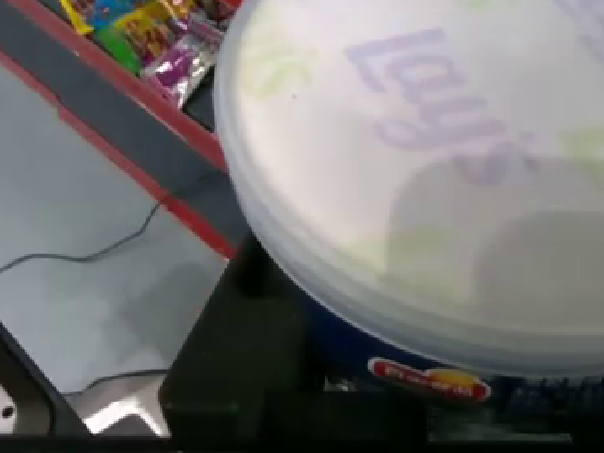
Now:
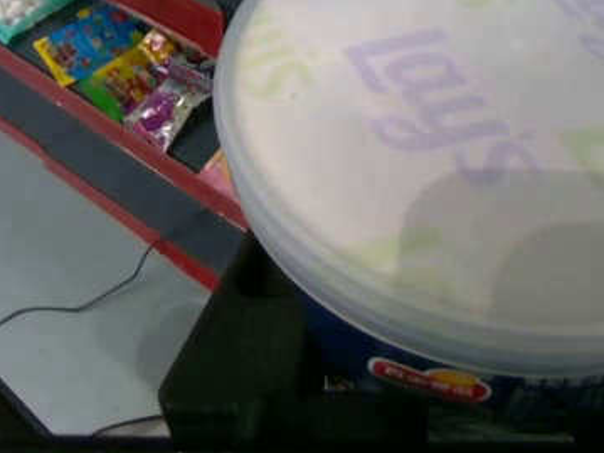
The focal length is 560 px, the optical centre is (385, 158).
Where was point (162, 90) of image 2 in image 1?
[180, 45]
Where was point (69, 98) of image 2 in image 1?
[87, 47]
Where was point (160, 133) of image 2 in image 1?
[176, 89]
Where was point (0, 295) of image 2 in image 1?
[8, 239]
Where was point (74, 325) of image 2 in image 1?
[79, 275]
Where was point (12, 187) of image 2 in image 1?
[25, 134]
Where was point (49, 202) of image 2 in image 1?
[60, 152]
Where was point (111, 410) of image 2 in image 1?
[112, 360]
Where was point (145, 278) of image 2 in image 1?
[152, 234]
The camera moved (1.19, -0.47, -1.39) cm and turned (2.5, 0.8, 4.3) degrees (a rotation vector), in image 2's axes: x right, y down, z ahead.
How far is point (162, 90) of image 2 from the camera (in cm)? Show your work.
Same point in image 1: (180, 45)
Lens distortion: small
Corrected for the turn = (180, 45) rotated by (-2.5, -0.8, -4.3) degrees = (166, 86)
Disparity in x = 166 - 162 = 4 px, too small to triangulate
Depth ≈ 91.7 cm
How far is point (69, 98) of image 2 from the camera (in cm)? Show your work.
Same point in image 1: (87, 47)
Lens distortion: small
Corrected for the turn = (87, 47) rotated by (-2.5, -0.8, -4.3) degrees = (72, 94)
Disparity in y = 94 - 98 = -4 px, too small to triangulate
Depth ≈ 93.9 cm
